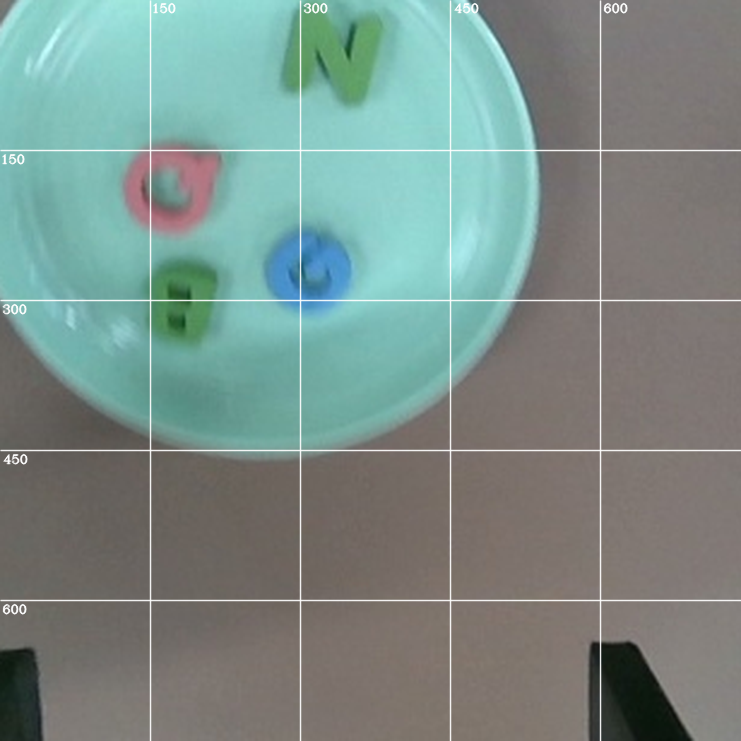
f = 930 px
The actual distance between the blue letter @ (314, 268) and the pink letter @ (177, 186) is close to 0.059 metres.
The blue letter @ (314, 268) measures 0.031 metres across.
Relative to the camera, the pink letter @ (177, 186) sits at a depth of 0.344 metres.
